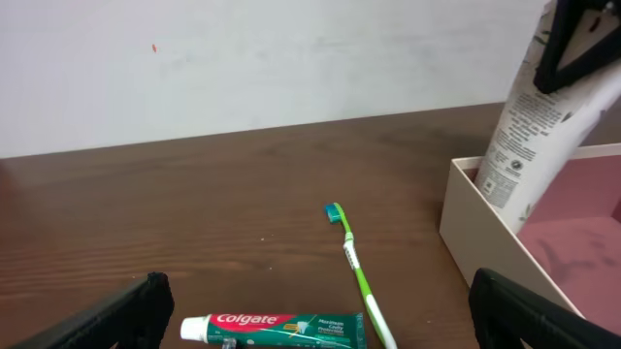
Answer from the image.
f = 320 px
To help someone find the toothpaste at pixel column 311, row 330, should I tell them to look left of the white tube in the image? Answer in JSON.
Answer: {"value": "yes"}
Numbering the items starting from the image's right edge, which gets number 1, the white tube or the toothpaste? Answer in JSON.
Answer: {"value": "the white tube"}
